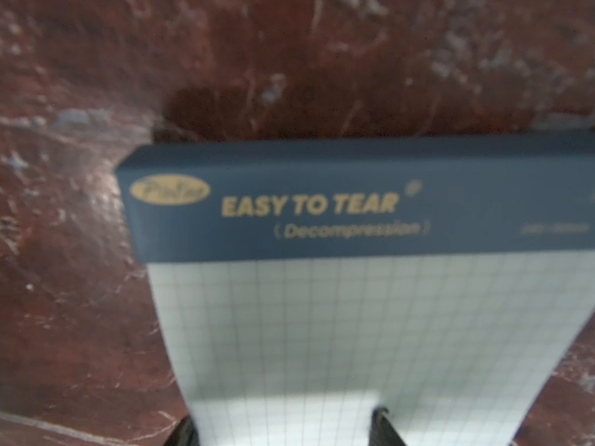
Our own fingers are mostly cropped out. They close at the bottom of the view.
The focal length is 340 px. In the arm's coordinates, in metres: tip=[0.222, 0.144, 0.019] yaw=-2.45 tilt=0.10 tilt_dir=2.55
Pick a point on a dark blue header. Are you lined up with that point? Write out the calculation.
Dark blue header: pixel (380, 196)
Where the gripper would land: (283, 429)
Error right in the image ≈ 0.015 m
Error up in the image ≈ 0.071 m
Image right, in the arm's axes = (cos(yaw), sin(yaw)) = (cos(-2.45), sin(-2.45)) = (-0.770, -0.638)
Image up, in the arm's axes = (-sin(yaw), cos(yaw)) = (0.638, -0.770)
Move = error right × image right + error up × image up = 0.015 × (-0.770, -0.638) + 0.071 × (0.638, -0.770) = (0.034, -0.064) m
New position = tip + move = (0.222, 0.144) + (0.034, -0.064) = (0.256, 0.080) m
Length of the move = √(0.034² + (-0.064)²) = 0.072 m
Lined up (within 0.02 m)? 0.072 ≥ 0.02, so no
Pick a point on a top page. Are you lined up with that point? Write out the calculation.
Top page: pixel (354, 335)
Where the gripper would land: (283, 429)
Error right in the image ≈ 0.016 m
Error up in the image ≈ 0.038 m
Image right, in the arm's axes = (cos(yaw), sin(yaw)) = (cos(-2.45), sin(-2.45)) = (-0.770, -0.638)
Image up, in the arm's axes = (-sin(yaw), cos(yaw)) = (0.638, -0.770)
Move = error right × image right + error up × image up = 0.016 × (-0.770, -0.638) + 0.038 × (0.638, -0.770) = (0.012, -0.039) m
New position = tip + move = (0.222, 0.144) + (0.012, -0.039) = (0.234, 0.105) m
Length of the move = √(0.012² + (-0.039)²) = 0.041 m
Lined up (within 0.02 m)? 0.041 ≥ 0.02, so no
